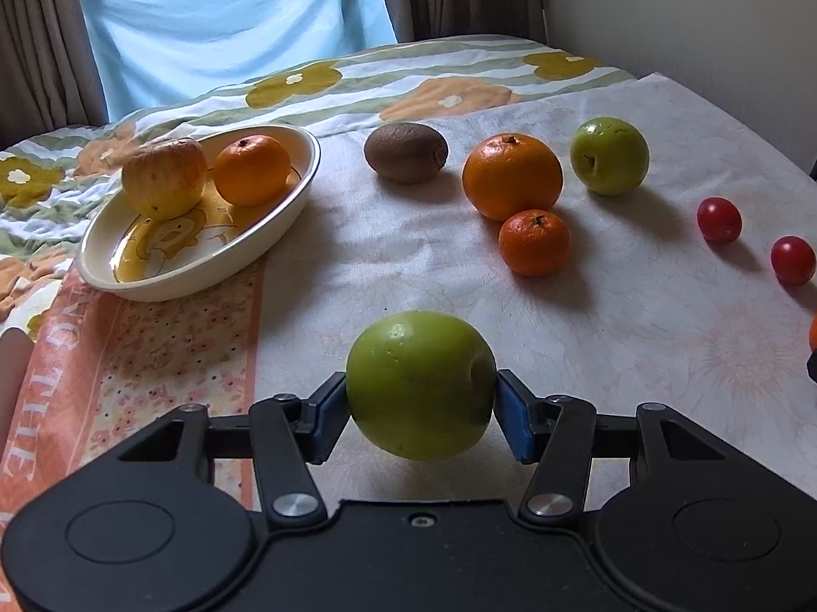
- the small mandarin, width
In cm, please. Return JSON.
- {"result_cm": 3.8}
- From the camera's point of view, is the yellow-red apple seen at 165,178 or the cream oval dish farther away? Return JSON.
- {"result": "yellow-red apple"}
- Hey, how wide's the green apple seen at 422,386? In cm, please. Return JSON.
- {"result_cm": 4.6}
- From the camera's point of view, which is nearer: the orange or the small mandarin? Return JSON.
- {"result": "small mandarin"}
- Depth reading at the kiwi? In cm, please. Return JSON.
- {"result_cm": 28.7}
